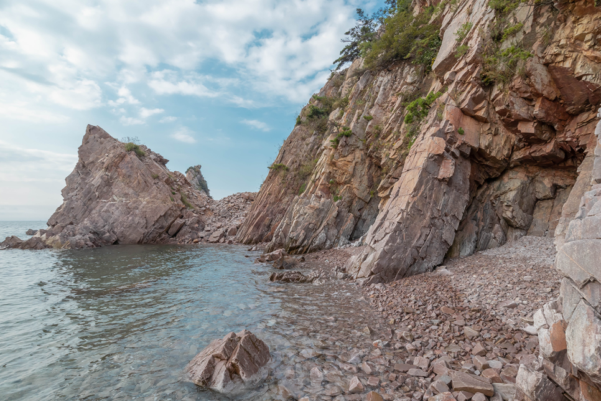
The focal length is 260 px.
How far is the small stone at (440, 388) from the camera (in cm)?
460.9
